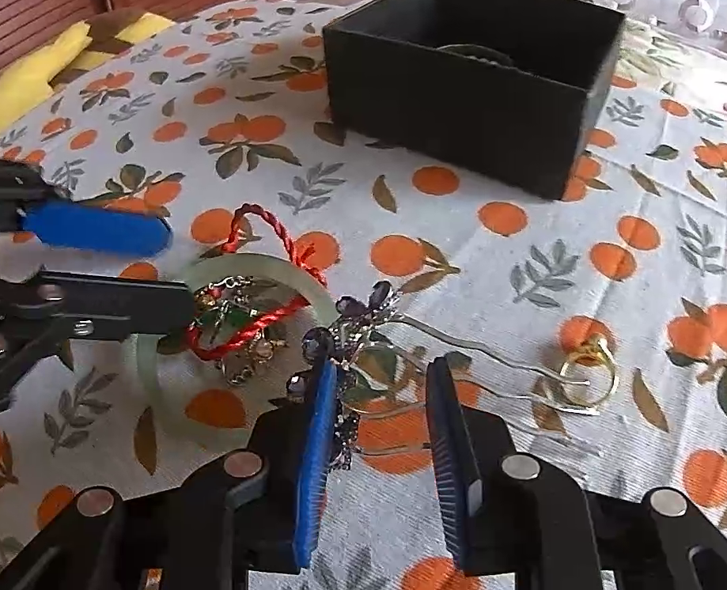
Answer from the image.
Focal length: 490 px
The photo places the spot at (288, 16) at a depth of 360 millimetres.
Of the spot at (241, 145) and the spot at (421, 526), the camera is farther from the spot at (241, 145).
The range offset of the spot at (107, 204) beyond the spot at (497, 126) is 29 millimetres.
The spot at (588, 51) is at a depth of 237 millimetres.
